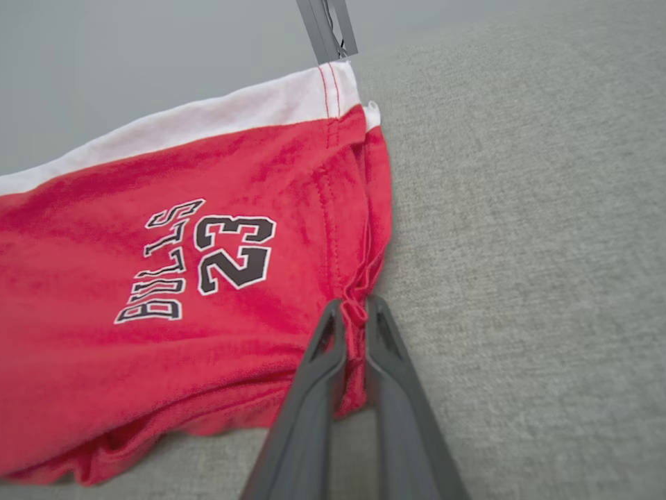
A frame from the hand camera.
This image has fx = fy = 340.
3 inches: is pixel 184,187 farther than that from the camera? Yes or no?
Yes

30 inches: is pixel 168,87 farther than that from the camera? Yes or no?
No

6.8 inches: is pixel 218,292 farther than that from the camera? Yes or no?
No

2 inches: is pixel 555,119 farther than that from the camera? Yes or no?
Yes

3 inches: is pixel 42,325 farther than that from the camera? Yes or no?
Yes

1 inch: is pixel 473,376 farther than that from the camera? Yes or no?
Yes

